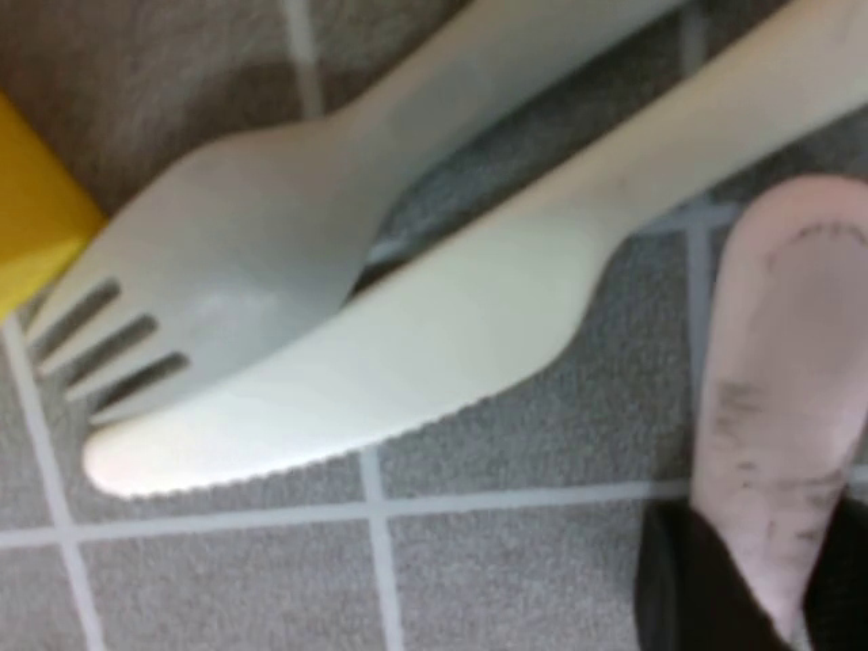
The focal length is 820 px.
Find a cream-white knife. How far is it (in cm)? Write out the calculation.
Pixel: (486, 308)
Edge pixels: (470, 227), (551, 358)
Apparent span = √((551 - 470)² + (358 - 227)²) = 154 px
Real span ≈ 2.0 cm
Depth = focal length · real span / apparent span = 820 · 2.0 / 154 = 10.6 cm
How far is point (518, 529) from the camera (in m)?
0.123
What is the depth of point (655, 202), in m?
0.099
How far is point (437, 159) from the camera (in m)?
0.100
